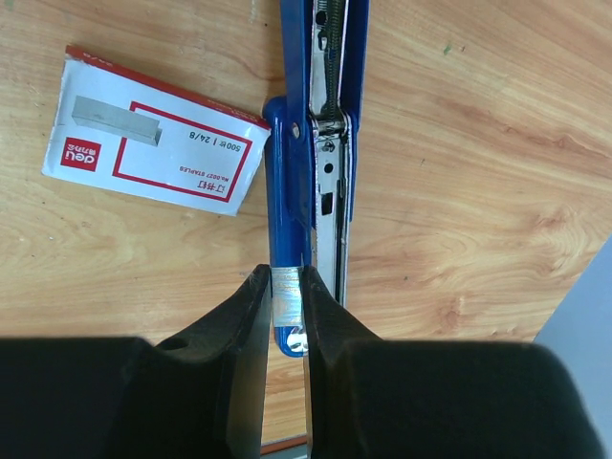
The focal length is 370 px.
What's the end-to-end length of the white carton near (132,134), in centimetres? approximately 6.6 centimetres
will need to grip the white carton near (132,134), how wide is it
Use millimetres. approximately 40 millimetres
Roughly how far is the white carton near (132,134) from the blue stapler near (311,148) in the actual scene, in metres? approximately 0.060 metres
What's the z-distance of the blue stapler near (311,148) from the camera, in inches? approximately 5.2 inches
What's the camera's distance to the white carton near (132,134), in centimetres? approximately 12.1 centimetres
